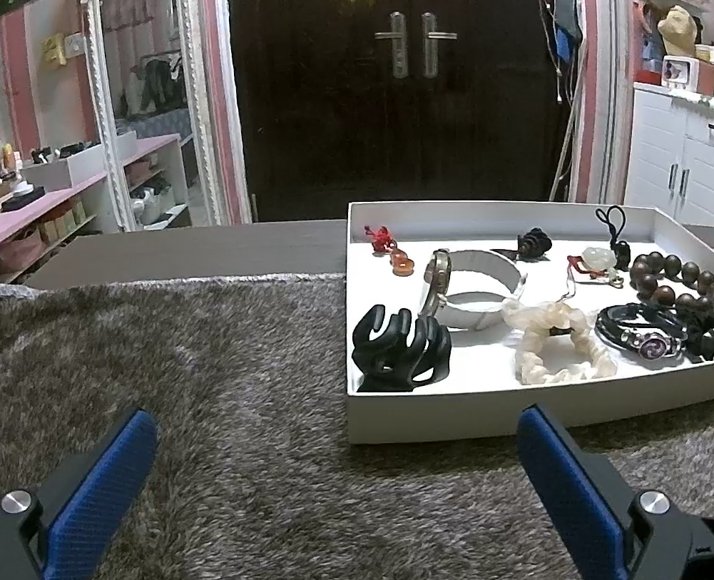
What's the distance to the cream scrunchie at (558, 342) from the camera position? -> 25.1 cm
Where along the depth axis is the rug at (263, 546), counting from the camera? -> 15.0 cm
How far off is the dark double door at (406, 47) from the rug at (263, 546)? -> 175.0 cm
